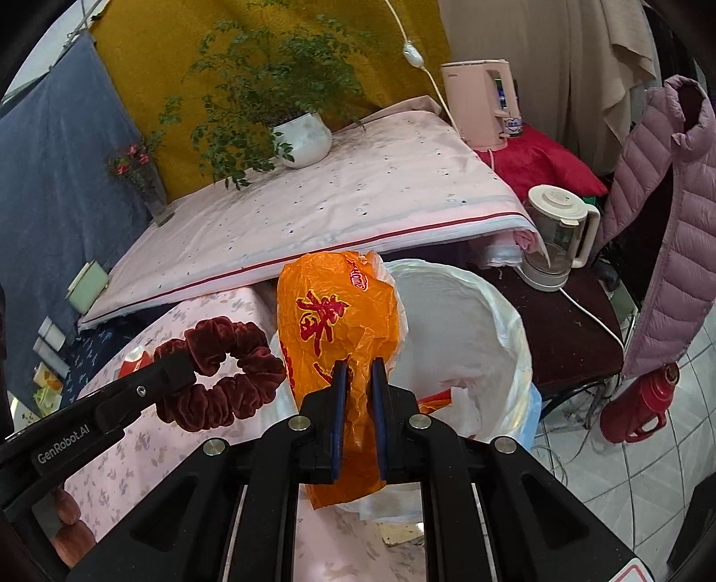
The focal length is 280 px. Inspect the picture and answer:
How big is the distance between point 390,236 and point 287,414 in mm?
239

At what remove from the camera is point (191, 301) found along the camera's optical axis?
1.482ft

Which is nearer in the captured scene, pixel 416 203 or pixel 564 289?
pixel 416 203

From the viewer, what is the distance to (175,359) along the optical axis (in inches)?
4.73

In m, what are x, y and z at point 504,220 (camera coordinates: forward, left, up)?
(0.296, -0.176, 0.098)

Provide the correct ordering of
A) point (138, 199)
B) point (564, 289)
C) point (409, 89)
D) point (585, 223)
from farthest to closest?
1. point (138, 199)
2. point (409, 89)
3. point (564, 289)
4. point (585, 223)

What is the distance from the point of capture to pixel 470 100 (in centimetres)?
49.0

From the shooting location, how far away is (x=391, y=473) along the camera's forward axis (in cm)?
6.5

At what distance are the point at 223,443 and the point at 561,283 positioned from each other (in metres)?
0.684

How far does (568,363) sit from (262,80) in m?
0.911

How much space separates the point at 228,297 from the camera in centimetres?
41.5

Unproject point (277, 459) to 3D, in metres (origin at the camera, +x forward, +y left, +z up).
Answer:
(0.063, 0.022, -0.042)

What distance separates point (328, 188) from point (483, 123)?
0.418 m

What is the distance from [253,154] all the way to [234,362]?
0.555m

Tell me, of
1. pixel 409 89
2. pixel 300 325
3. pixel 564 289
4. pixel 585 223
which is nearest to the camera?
pixel 300 325

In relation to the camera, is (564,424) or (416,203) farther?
(564,424)

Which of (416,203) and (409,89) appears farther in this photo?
(409,89)

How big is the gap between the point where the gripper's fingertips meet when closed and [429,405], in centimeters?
29.4

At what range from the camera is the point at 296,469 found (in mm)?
65

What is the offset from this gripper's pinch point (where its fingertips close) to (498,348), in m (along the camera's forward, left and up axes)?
(0.114, -0.134, -0.010)

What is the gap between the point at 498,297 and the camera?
23.8 centimetres

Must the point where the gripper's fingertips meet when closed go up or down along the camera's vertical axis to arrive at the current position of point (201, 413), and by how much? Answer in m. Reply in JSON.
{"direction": "down", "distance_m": 0.024}

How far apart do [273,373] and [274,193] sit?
0.538m

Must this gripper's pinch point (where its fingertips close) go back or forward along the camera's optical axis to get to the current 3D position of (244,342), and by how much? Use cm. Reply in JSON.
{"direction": "forward", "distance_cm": 2.4}

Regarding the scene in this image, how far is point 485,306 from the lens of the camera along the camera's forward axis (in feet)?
0.823

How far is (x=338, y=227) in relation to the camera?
37.3cm

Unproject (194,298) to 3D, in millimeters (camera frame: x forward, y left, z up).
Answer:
(454, 308, 5)
